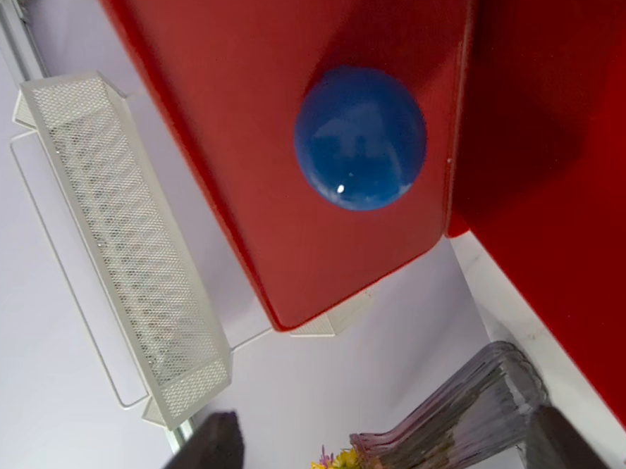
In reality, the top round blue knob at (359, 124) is 0.03 meters wide.
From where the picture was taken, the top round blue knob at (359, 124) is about 0.10 meters away.
